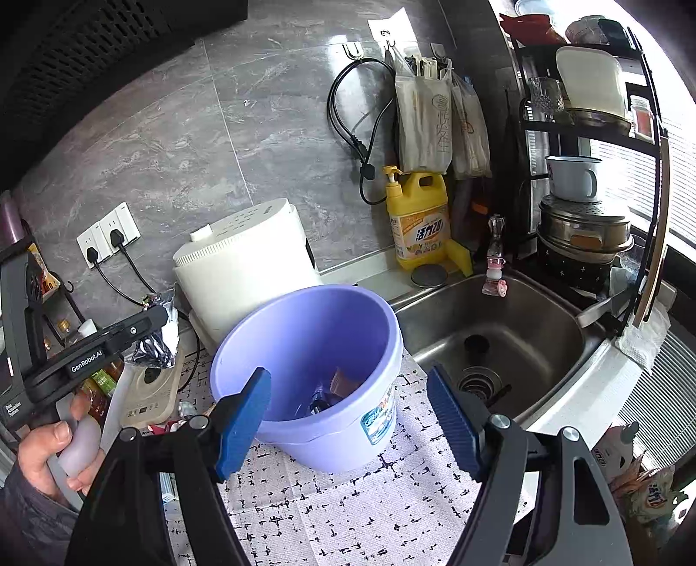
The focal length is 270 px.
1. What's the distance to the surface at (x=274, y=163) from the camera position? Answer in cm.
47.6cm
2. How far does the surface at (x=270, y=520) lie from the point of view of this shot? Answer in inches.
9.3in
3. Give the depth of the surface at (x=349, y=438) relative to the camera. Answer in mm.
220mm
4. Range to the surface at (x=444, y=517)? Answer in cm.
20.1cm
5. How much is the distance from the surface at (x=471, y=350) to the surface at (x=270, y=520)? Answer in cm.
51.2cm
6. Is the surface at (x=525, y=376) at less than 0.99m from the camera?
Yes
